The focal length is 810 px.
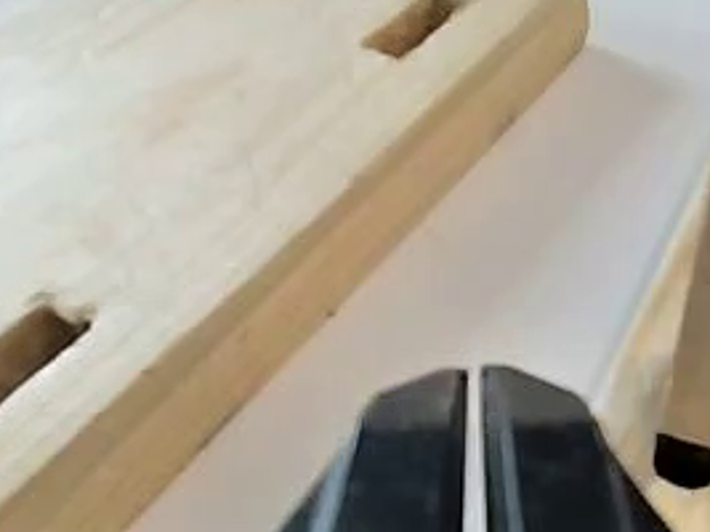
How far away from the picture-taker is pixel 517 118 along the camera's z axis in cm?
22.3

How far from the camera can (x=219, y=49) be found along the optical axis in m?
0.22

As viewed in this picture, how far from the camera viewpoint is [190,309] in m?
0.16

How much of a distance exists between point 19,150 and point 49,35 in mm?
51

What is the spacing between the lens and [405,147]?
18.8 centimetres

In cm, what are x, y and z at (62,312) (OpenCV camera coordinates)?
(-5.4, 0.9, 16.0)

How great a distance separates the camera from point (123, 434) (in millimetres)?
145

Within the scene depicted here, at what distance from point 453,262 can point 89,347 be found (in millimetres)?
80

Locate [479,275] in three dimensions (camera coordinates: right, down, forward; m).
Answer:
(0.029, 0.002, 0.183)

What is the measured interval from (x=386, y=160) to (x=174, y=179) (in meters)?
0.05

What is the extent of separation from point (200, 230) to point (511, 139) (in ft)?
0.29

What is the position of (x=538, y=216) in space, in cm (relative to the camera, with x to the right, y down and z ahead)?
(4.5, -1.2, 19.4)

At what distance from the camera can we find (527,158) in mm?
210

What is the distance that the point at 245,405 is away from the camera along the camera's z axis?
0.545 ft

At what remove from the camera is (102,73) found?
8.65 inches

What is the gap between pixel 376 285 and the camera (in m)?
0.18

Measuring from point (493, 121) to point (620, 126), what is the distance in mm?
35
